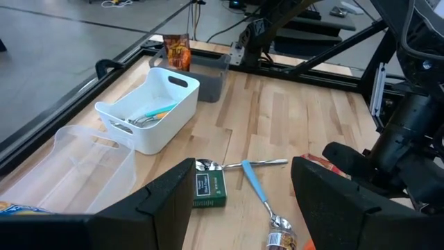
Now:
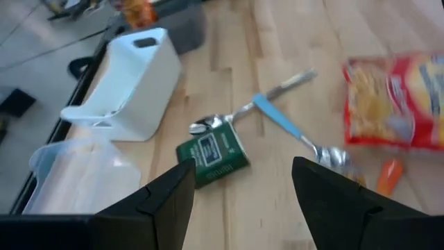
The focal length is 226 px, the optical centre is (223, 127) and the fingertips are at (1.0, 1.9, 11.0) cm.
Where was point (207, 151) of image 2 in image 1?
[200, 185]
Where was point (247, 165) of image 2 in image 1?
[223, 206]
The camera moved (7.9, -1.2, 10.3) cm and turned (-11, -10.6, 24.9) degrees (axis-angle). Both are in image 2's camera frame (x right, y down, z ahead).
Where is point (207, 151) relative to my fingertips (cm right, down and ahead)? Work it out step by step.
Match in image 1: (200, 185)
Lens distortion: small
With the camera's turn undone = (200, 185) rotated by (11, 10.6, -24.9) degrees = (258, 137)
Shift in x = 258 - 207 = 51 px
Pixels from centre = 258 - 223 = 35 px
Depth = (focal length · move right - pixels from centre · move ahead) / shift = (226 · 7.9 - 35 · 10.3) / 51 = (1785.4 - 360.5) / 51 = 1424.9 / 51 = 27.9 cm
Right of the camera = (x - centre x) · depth / focal length = (207 - 223) · 27.9 / 226 = -2.0 cm
Down from the camera = (y - centre y) · depth / focal length = (151 - 127) · 27.9 / 226 = 3.0 cm
Offset = (right, down, depth) - fingertips = (-2.0, 3.0, 27.9) - (1.0, 1.9, 11.0) = (-3.0, 1.1, 16.9) cm
Between the fingers? no
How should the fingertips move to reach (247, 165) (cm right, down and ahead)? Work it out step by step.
Match in image 1: (223, 206)
Lens distortion: small
With the camera's turn undone = (223, 206) rotated by (11, 10.6, -24.9) degrees = (287, 147)
Shift in x = 287 - 247 = 40 px
Pixels from centre = 287 - 223 = 64 px
Depth = (focal length · move right - pixels from centre · move ahead) / shift = (226 · 7.9 - 64 · 10.3) / 40 = (1785.4 - 659.2) / 40 = 1126.2 / 40 = 28.2 cm
Right of the camera = (x - centre x) · depth / focal length = (247 - 223) · 28.2 / 226 = 3.0 cm
Down from the camera = (y - centre y) · depth / focal length = (165 - 127) · 28.2 / 226 = 4.7 cm
Offset = (right, down, depth) - fingertips = (3.0, 4.7, 28.2) - (1.0, 1.9, 11.0) = (2.0, 2.8, 17.2) cm
Between the fingers? no
